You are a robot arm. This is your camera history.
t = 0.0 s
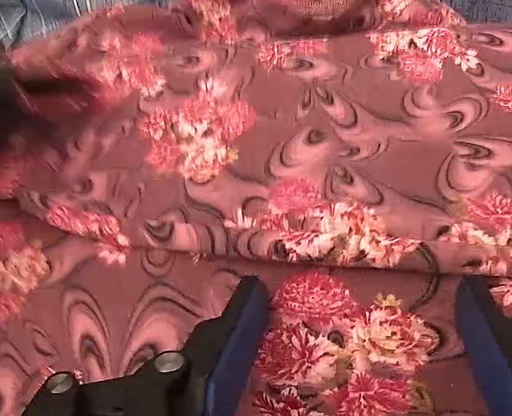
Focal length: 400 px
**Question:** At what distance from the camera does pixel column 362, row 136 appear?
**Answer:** 14.9 centimeters

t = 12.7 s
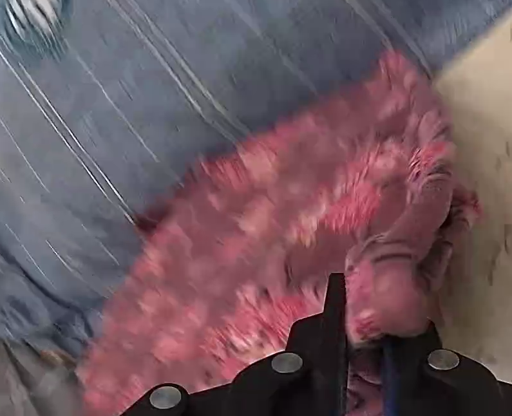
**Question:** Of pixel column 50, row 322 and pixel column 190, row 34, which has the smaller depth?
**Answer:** pixel column 190, row 34

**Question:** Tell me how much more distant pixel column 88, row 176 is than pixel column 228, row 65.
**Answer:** 8.7 centimeters

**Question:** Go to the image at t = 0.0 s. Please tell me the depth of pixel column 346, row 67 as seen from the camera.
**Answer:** 17.5 centimeters

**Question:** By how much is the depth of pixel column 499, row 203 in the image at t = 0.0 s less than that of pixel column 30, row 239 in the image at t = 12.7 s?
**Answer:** 35.0 centimeters

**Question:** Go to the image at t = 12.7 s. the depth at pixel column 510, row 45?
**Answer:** 18.7 centimeters

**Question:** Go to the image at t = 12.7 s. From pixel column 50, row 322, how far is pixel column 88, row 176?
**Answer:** 26.6 centimeters

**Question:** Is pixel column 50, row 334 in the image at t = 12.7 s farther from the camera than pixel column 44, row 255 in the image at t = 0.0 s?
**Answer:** yes

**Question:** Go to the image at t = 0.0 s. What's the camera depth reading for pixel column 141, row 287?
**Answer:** 13.0 centimeters

